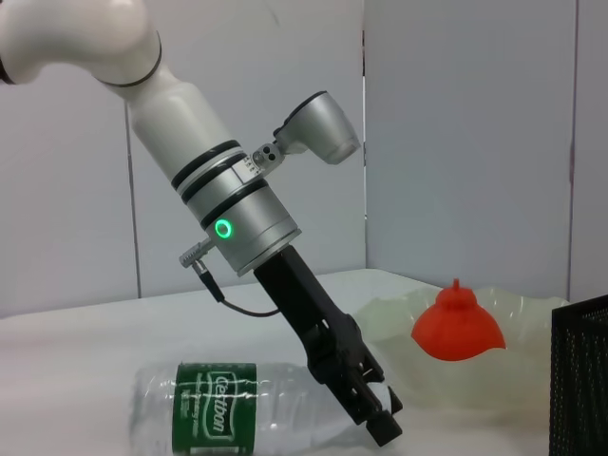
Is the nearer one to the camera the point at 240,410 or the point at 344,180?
the point at 240,410

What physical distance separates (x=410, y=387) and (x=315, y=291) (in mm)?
157

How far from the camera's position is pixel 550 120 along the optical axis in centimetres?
71.2

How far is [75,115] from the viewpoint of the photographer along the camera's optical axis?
2.648ft

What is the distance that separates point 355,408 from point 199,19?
67.7 centimetres

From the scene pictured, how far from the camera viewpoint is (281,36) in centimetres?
92.8

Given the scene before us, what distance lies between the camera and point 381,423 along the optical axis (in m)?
0.386

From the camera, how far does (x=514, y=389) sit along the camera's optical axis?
448 mm

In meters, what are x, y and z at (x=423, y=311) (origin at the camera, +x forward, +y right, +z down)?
(0.588, 0.115, 0.083)

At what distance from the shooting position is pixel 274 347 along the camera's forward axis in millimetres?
631

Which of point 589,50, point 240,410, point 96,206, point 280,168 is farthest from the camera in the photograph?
point 280,168

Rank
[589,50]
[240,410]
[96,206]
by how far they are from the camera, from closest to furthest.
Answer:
[240,410]
[589,50]
[96,206]

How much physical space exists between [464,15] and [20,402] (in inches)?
28.29

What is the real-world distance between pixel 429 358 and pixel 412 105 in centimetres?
53.3

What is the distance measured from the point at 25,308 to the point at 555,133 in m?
0.738

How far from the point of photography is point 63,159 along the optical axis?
2.652 feet

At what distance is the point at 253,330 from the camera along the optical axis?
695mm

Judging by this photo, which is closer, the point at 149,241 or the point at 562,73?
the point at 562,73

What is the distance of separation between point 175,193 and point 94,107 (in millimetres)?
165

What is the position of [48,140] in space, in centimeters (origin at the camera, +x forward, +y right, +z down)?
(79.7, -35.9, -12.3)

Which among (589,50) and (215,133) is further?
(589,50)

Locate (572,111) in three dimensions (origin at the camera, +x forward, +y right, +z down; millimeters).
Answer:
(687, 310, -139)

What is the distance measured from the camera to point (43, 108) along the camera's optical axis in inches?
31.02
